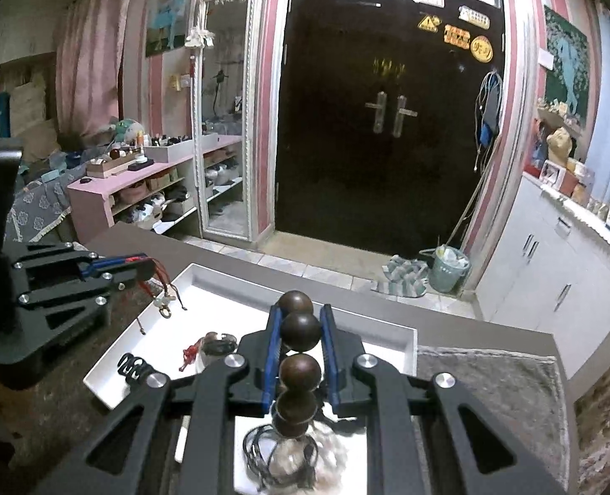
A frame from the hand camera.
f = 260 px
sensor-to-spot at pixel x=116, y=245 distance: 1.4 feet
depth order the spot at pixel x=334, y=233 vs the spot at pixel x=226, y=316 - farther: The spot at pixel x=334, y=233
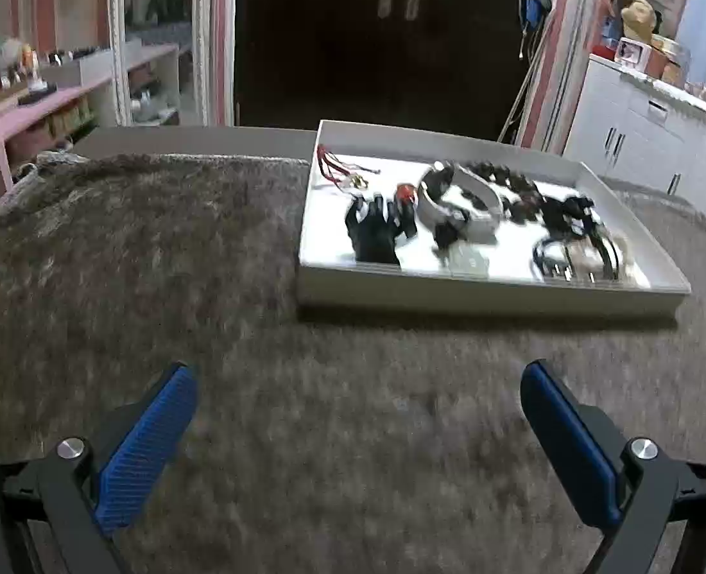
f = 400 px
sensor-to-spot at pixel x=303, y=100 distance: 5.6 feet
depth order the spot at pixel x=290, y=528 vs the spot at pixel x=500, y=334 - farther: The spot at pixel x=500, y=334
